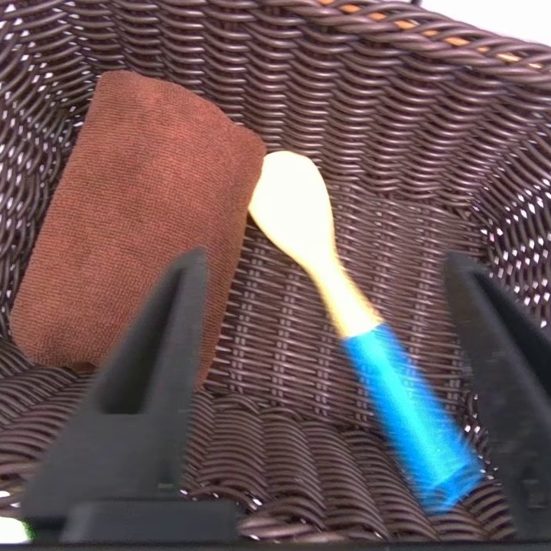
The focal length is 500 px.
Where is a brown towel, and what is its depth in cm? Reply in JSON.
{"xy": [163, 167], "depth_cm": 19.1}
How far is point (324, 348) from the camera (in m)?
0.254
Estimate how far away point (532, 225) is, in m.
0.242
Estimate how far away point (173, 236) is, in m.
0.187
